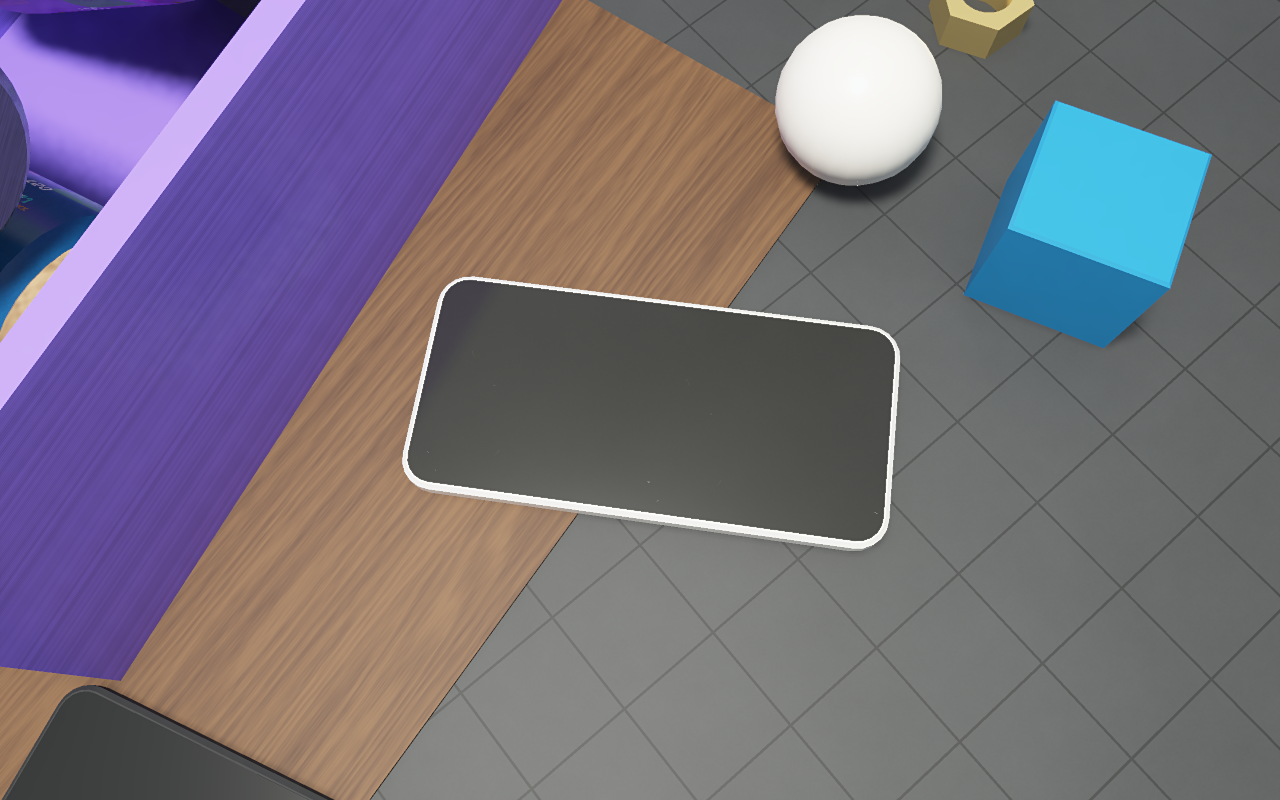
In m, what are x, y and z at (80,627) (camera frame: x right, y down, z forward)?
(-0.160, 0.065, 0.288)

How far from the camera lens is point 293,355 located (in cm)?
33.1

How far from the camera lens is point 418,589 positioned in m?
0.329

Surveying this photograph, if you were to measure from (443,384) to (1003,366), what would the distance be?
19.3cm

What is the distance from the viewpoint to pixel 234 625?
326 millimetres

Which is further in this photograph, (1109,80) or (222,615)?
(1109,80)

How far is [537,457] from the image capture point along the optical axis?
33.4cm

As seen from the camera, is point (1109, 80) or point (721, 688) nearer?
point (721, 688)

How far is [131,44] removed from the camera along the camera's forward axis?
1.303 feet

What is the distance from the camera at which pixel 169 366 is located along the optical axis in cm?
27.3

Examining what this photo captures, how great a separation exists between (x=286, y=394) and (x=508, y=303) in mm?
80

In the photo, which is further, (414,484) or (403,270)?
(403,270)

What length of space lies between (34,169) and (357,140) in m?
0.158

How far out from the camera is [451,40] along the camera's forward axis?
0.336 m

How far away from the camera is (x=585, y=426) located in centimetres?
33.7

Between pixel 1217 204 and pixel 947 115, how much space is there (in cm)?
10.2

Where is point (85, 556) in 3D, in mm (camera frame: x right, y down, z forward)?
(-151, 43, 276)

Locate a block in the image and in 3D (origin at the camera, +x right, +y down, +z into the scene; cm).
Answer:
[1089, 225], at (13.9, -5.4, 31.1)

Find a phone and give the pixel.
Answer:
[658,413]
